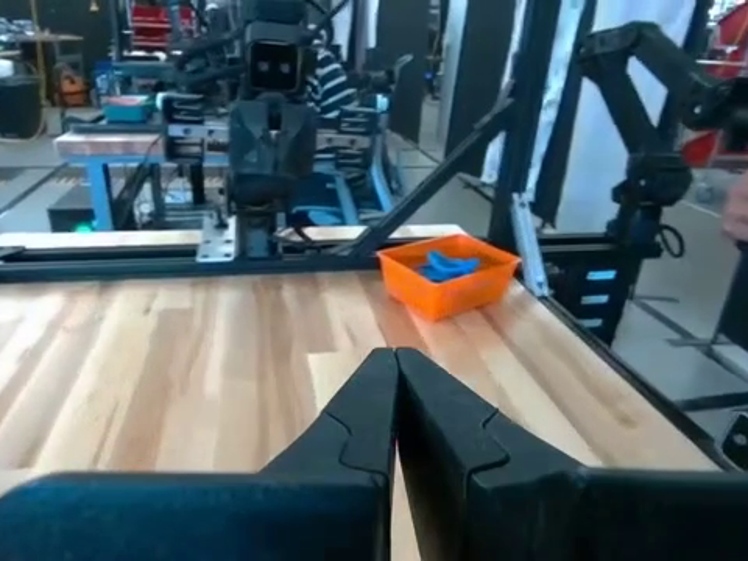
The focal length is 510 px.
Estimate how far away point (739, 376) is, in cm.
196.2
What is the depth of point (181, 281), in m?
0.670
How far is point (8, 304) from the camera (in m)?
0.596
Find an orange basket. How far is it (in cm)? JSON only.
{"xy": [448, 298], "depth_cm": 59.0}
